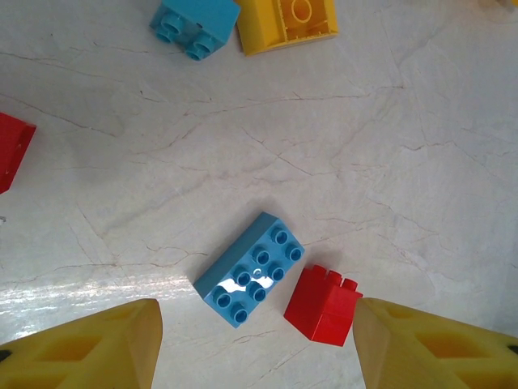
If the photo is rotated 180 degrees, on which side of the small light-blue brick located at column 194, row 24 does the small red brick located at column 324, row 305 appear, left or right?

left

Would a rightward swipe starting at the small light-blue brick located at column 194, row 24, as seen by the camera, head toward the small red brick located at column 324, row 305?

yes

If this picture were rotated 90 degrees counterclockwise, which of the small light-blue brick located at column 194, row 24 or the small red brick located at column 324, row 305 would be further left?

the small light-blue brick

